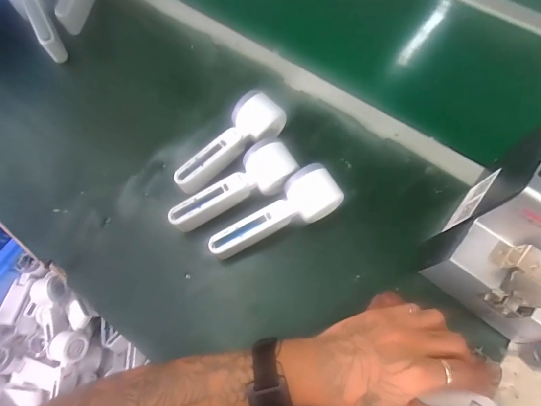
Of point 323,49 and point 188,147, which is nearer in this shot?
point 188,147

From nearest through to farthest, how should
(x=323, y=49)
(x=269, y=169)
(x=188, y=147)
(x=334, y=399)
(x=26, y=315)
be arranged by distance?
(x=334, y=399)
(x=269, y=169)
(x=188, y=147)
(x=26, y=315)
(x=323, y=49)

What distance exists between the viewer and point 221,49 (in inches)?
19.37

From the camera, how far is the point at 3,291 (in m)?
0.669

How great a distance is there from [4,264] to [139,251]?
48.6cm

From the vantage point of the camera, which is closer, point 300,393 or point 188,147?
point 300,393

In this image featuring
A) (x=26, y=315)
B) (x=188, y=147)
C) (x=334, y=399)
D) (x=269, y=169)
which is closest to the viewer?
(x=334, y=399)

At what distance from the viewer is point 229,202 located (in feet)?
1.280

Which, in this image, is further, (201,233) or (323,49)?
(323,49)

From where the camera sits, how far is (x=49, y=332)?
2.080 feet

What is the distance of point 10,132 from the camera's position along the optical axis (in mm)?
456

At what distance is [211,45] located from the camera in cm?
49.3

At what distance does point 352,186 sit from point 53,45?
0.484m

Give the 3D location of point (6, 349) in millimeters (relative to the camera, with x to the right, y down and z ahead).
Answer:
(-519, 287, 624)

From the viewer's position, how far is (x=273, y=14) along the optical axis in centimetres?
83.0

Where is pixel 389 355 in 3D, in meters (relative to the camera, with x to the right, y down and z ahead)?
(0.097, 0.125, 0.259)

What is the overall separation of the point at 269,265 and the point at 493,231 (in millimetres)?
241

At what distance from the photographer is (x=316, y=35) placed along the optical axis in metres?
0.855

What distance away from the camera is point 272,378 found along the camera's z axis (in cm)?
27.4

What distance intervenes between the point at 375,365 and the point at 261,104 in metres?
0.319

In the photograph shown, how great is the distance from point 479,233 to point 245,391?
0.267m

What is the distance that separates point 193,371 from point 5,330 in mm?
619

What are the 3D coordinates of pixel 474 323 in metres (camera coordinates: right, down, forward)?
(0.232, 0.137, 0.361)
